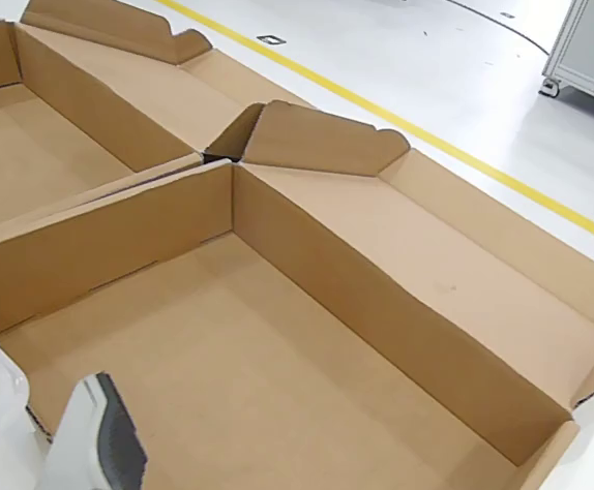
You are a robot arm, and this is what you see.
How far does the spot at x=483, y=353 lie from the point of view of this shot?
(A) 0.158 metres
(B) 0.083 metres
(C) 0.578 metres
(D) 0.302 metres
(D) 0.302 metres
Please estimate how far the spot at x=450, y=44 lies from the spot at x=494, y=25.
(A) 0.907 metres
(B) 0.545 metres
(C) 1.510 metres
(A) 0.907 metres
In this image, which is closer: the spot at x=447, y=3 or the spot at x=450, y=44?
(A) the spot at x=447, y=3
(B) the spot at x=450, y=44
(B) the spot at x=450, y=44
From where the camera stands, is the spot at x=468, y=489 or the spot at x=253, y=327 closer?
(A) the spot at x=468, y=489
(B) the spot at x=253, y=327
(A) the spot at x=468, y=489
